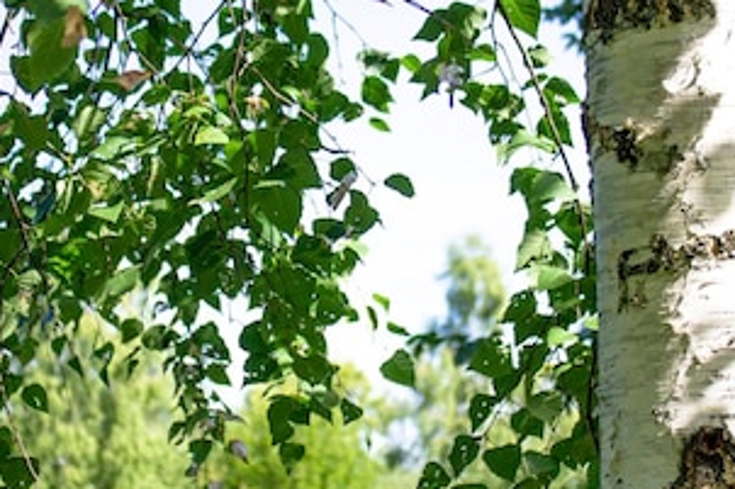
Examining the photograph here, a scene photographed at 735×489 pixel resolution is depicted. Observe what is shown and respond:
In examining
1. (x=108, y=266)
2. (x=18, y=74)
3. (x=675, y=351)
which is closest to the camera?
(x=675, y=351)

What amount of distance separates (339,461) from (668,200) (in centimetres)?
1389

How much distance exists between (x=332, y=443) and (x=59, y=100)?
41.7 ft

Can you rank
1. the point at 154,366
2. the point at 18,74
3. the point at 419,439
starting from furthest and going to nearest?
the point at 419,439, the point at 154,366, the point at 18,74

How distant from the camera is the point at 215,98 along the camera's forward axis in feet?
8.17

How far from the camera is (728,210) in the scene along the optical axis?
4.67ft

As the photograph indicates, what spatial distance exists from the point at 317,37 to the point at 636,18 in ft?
3.44

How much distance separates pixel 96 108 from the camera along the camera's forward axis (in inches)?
82.8

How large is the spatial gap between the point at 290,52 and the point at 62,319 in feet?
1.88

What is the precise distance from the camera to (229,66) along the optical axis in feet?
7.95

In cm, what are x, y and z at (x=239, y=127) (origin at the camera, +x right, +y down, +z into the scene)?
(-17, -16, 200)

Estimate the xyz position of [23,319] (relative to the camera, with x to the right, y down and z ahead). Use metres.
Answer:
(-0.60, 0.13, 2.59)

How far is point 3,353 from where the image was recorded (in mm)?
2356

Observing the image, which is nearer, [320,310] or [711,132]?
[711,132]

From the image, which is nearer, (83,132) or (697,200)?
(697,200)

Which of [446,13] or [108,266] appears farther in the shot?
[108,266]

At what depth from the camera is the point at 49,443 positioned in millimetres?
18013

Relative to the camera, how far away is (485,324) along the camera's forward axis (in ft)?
93.0

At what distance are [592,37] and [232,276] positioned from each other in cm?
105

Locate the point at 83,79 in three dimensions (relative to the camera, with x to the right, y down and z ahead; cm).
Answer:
(-45, -26, 237)

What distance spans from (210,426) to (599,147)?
1.64 meters

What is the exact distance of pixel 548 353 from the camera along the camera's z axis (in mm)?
2110

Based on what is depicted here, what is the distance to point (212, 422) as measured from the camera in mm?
2952
